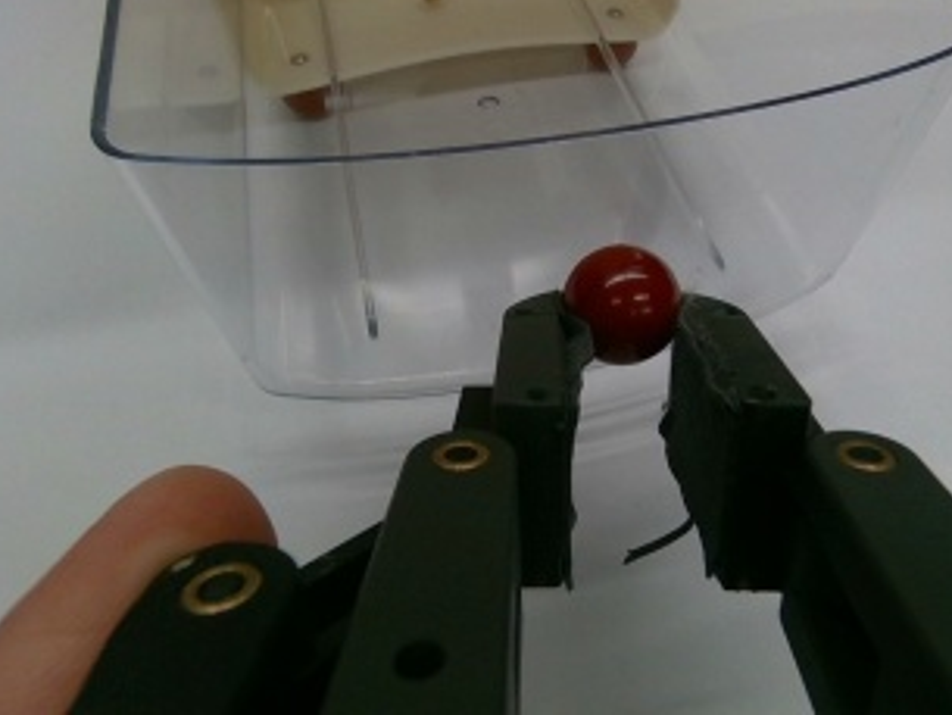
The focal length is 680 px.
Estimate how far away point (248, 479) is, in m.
0.137
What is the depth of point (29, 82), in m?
0.214
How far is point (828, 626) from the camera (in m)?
0.069
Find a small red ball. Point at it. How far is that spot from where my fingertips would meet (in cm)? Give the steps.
Where the fingertips would meet: pixel (610, 385), depth ≈ 11.4 cm
Small red ball: pixel (622, 301), depth ≈ 9.7 cm
Forward = object depth − fingertip depth = 9.7 − 11.4 = -1.7 cm
Right of the fingertips ≈ 0.0 cm
Down from the fingertips ≈ -1.3 cm
Straight-line distance = √(forward² + right² + down²) = √((-1.7)² + 0.0² + (-1.3)²) = 2.1 cm
